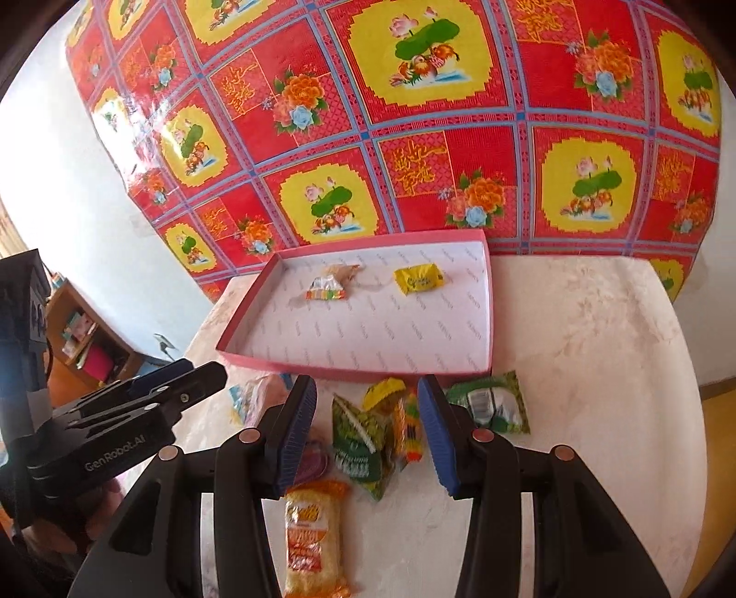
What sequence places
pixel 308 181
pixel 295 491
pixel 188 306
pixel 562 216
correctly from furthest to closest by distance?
1. pixel 188 306
2. pixel 308 181
3. pixel 562 216
4. pixel 295 491

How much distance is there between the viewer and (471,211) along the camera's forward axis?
0.269 meters

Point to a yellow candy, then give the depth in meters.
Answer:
[419, 279], 0.266 meters

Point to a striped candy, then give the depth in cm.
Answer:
[329,288], 31.5 cm

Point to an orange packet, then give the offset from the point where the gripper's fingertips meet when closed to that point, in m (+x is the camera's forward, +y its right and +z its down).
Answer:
[313, 538], offset (0.009, -0.038, 0.116)

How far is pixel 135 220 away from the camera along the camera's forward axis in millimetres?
401

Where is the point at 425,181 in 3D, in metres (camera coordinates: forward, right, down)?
(0.259, 0.057, -0.126)

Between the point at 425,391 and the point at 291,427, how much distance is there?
0.168 ft

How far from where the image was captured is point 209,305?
575 millimetres

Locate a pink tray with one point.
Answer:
(354, 368)

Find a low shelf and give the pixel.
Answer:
[83,331]

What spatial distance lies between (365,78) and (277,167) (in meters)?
0.143

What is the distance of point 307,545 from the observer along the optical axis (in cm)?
13.4

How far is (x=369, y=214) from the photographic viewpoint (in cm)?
30.6

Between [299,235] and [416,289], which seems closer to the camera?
[416,289]

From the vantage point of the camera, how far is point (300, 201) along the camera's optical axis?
0.312m

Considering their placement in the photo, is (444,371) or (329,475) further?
(444,371)

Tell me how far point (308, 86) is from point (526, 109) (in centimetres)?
19.8

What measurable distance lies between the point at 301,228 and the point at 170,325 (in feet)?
2.397

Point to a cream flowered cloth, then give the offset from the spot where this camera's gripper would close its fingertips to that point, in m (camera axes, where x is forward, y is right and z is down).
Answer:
(589, 350), offset (0.052, 0.183, -0.001)

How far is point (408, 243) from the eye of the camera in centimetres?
32.0

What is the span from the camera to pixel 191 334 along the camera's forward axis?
76.0 cm

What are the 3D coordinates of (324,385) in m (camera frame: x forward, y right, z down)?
(0.248, -0.041, 0.070)
